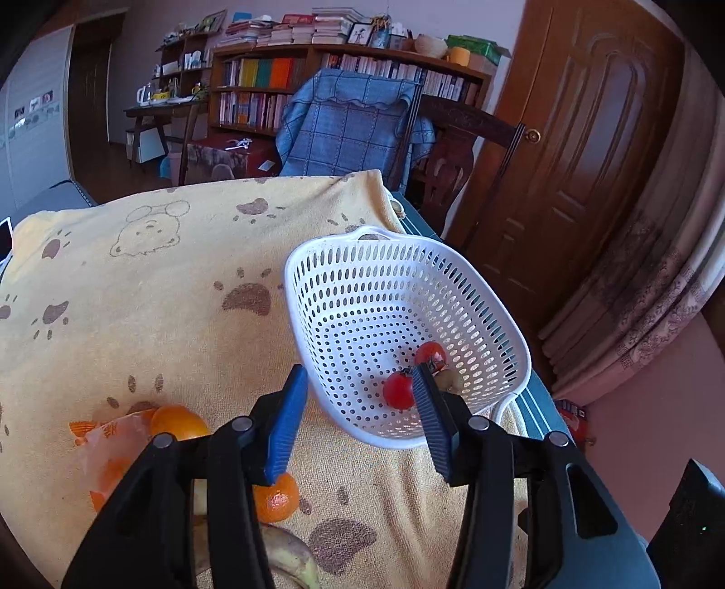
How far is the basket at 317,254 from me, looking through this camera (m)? It's 0.215 metres away.
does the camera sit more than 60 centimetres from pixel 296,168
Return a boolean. true
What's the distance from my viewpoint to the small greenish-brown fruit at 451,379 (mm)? That's 207 millimetres.
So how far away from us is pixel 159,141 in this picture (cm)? Estimated at 193.9 centimetres.
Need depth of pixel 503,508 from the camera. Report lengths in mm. The camera is 43 millimetres from pixel 503,508.
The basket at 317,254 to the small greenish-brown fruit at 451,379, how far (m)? Just about 0.145 metres.
